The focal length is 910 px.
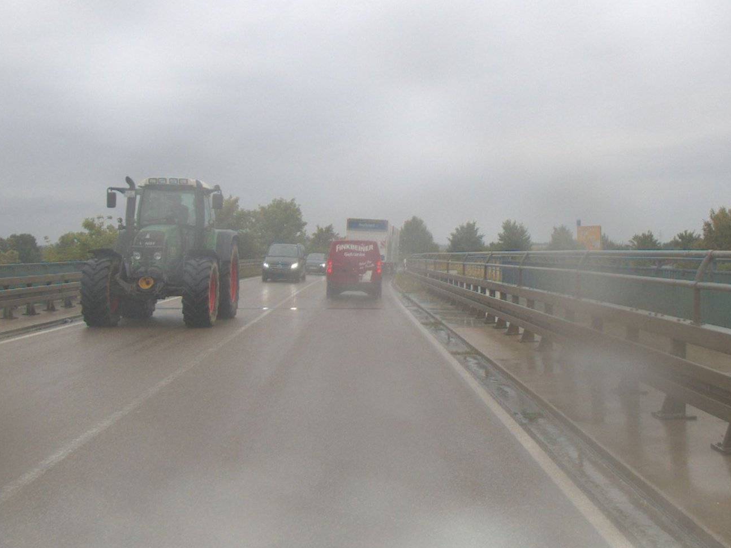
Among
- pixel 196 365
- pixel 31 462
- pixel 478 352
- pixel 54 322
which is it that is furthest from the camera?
pixel 54 322

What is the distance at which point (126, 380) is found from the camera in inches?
408

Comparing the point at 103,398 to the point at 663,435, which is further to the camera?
the point at 103,398

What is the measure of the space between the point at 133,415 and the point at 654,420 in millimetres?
4519

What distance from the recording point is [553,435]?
7.49m

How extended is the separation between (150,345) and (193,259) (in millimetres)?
5383

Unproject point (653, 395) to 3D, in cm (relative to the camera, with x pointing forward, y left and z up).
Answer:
(886, -279, -112)

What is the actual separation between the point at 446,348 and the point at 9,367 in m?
6.12

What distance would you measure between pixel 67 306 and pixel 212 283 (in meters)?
6.03

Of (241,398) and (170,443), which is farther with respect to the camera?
(241,398)

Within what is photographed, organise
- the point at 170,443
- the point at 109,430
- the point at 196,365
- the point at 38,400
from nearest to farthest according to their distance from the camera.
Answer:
the point at 170,443
the point at 109,430
the point at 38,400
the point at 196,365

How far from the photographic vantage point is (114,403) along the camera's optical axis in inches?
349

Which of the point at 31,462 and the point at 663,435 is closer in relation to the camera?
the point at 31,462

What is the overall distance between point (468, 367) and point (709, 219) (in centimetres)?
6011

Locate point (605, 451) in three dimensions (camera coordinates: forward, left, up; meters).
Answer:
(6.77, -1.77, -1.25)

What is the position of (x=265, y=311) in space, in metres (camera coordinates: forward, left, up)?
(21.97, 2.40, -0.87)

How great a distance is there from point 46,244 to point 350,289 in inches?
684

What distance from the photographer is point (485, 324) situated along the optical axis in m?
17.5

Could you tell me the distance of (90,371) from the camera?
36.7 ft

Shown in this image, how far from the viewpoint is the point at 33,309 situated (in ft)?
66.4

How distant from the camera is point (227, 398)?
9.29 meters

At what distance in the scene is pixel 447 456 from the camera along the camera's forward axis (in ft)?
21.9

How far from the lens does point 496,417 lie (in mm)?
8225
